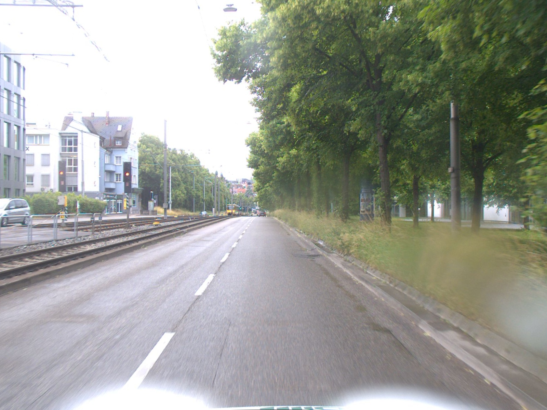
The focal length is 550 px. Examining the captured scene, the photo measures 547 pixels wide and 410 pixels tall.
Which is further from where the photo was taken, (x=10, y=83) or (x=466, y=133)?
(x=10, y=83)

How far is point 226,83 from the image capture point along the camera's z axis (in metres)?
17.2

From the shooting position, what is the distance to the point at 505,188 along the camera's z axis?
4334cm

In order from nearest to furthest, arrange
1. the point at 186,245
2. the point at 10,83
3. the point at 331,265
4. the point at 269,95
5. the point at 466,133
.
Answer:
the point at 331,265 → the point at 269,95 → the point at 186,245 → the point at 466,133 → the point at 10,83

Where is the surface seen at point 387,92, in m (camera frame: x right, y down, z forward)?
(3.41, -3.20, 16.43)

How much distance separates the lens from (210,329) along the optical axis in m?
7.10

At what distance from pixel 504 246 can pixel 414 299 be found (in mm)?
2060

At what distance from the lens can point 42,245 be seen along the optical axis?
1877 centimetres

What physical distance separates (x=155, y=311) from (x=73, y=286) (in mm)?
3164

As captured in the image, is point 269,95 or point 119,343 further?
point 269,95

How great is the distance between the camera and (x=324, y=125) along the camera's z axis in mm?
28971

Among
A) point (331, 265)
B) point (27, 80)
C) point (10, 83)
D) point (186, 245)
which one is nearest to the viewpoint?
point (331, 265)

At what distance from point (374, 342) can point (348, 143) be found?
19595 mm

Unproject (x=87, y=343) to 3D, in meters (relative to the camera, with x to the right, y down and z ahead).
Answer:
(-2.09, 1.48, 6.20)

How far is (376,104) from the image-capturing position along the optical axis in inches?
644

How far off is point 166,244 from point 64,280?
11255 mm

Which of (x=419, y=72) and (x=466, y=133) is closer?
(x=419, y=72)

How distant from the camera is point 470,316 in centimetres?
661

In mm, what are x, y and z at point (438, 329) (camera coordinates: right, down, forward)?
(2037, 1461, 6802)

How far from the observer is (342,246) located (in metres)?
15.8

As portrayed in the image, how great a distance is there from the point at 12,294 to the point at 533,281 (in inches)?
311

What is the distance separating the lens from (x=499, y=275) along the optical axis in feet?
22.1

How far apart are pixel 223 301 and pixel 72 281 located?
12.3ft
